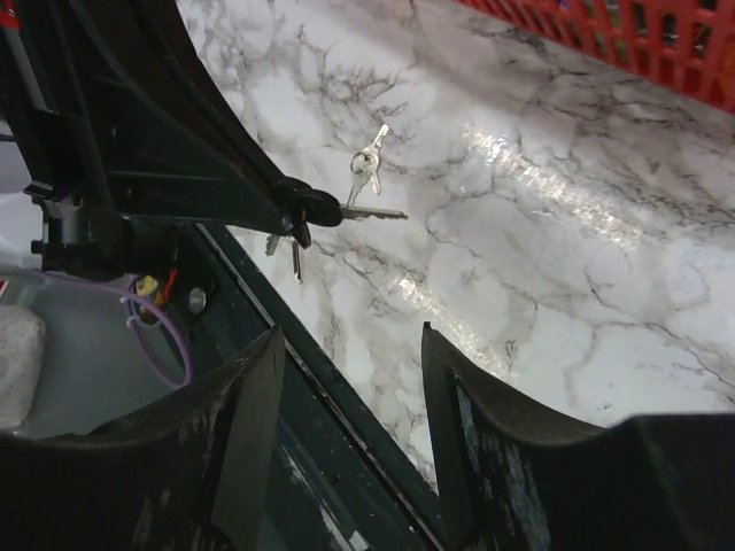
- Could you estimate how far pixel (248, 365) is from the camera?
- Maybe 0.108m.
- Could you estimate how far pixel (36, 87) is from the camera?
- Maybe 0.152m.
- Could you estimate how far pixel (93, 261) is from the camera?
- Maybe 0.437m.
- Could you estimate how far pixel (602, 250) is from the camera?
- Maybe 0.298m.
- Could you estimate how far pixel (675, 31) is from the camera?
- Maybe 0.218m.
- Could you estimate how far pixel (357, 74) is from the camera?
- Maybe 0.422m.
